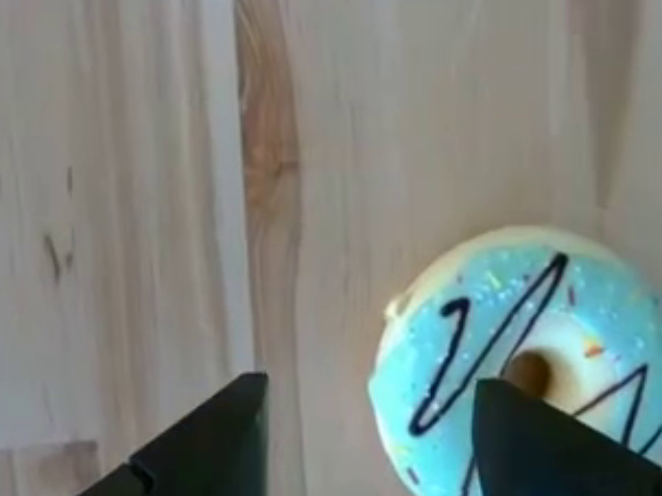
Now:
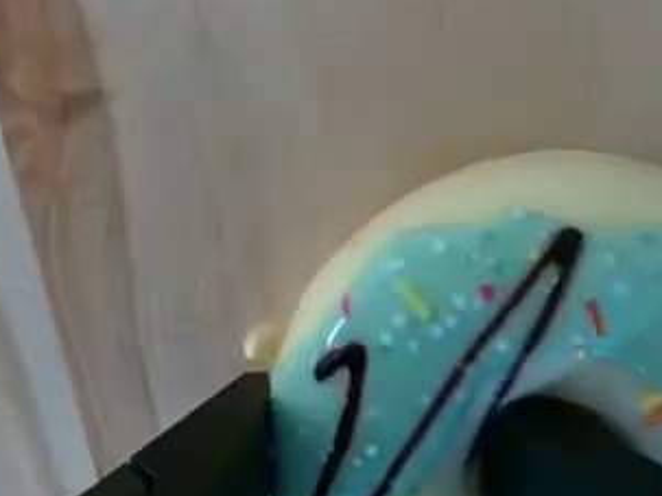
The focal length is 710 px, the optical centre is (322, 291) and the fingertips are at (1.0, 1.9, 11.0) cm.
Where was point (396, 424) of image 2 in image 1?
[477, 344]
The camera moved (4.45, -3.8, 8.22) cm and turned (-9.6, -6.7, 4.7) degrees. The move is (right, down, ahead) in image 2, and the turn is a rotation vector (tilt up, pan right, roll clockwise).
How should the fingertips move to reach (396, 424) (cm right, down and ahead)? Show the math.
Same point in image 1: (477, 344)
Lens distortion: small
Without the rotation = (477, 344) rotated by (9.6, 6.7, -4.7) degrees = (566, 208)
Disparity in y = 208 − 424 = -216 px
Pixels from centre = 208 − 291 = -83 px
Depth = (focal length × move down − pixels from centre × move ahead) / disparity = (710 × (-3.8) − (-83) × 8.22) / (-216) = (-2698 − (-682.26)) / (-216) = -2015.74 / (-216) = 9.3 cm
Right of the camera = (x − centre x) × depth / focal length = (396 − 322) × 9.3 / 710 = 1.0 cm
Down from the camera = (y − centre y) × depth / focal length = (424 − 291) × 9.3 / 710 = 1.7 cm
Offset = (right, down, depth) − fingertips = (1.0, 1.7, 9.3) − (1.0, 1.9, 11.0) = (0.0, -0.2, -1.7) cm
Would the fingertips close on that exact spot? yes
